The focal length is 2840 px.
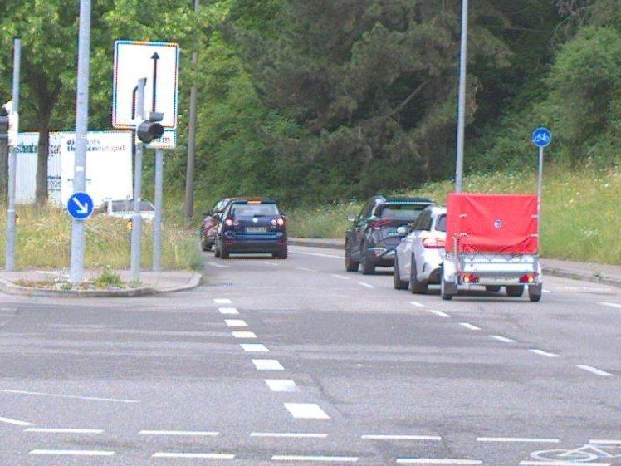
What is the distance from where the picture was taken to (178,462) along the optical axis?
52.3 ft

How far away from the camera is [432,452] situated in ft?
55.3

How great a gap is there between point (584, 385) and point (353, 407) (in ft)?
12.3

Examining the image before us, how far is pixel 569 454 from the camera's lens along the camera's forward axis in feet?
55.0

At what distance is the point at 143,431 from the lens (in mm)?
18107

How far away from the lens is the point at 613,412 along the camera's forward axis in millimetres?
20785

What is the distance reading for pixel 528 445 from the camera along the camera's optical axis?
17.6 metres

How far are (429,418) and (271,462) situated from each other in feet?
12.0

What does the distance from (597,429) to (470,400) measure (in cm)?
288

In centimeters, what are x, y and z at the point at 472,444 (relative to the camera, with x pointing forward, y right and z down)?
(1748, 99, 129)

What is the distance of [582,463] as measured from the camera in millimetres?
16256

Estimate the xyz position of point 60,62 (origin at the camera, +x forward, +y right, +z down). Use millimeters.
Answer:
(63778, -5632, -3796)

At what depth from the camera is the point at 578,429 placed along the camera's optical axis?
62.3 ft

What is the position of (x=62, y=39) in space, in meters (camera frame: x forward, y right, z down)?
(60.73, -5.30, -4.12)

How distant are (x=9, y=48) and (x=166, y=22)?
3.62 meters

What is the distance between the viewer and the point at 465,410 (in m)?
20.6
